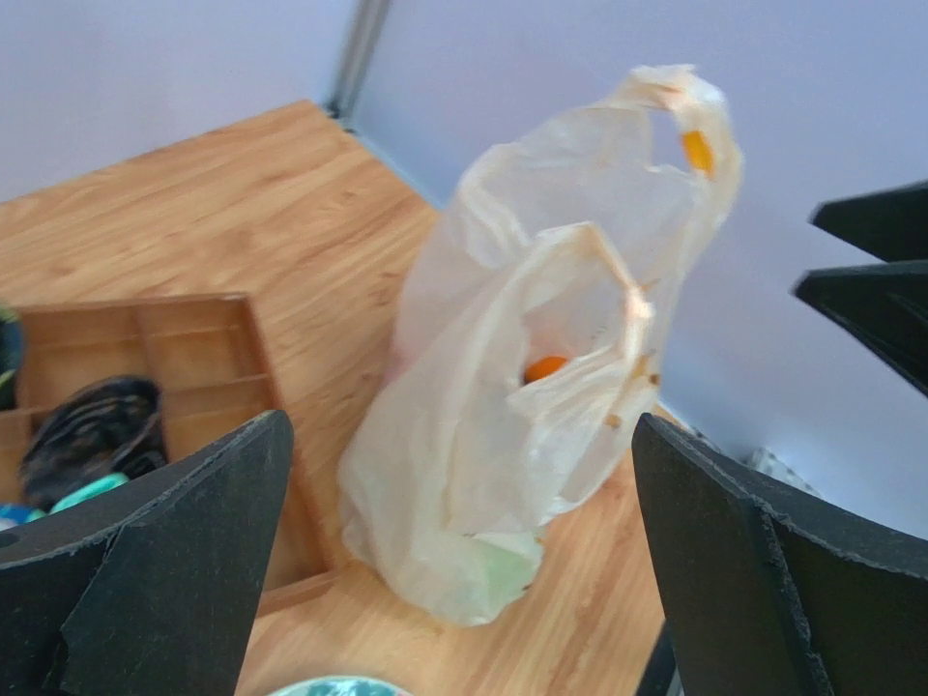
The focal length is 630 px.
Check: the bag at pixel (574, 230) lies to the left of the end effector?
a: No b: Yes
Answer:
a: No
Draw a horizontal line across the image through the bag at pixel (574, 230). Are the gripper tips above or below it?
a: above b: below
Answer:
b: below
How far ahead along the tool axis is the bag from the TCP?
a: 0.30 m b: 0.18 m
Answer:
b: 0.18 m
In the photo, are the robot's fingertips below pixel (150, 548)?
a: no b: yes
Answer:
a: no
